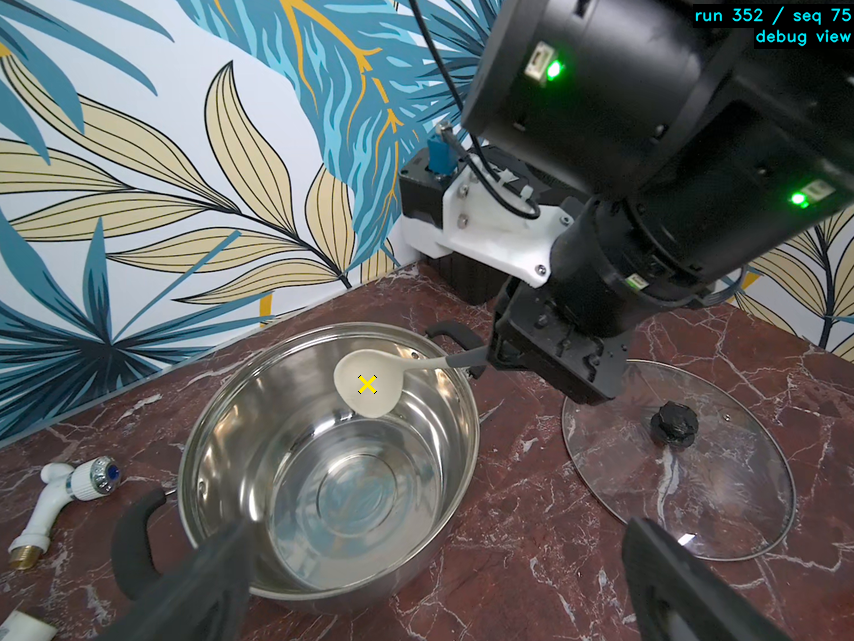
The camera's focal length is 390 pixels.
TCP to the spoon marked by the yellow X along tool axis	0.28 m
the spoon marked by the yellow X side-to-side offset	left: 0.08 m
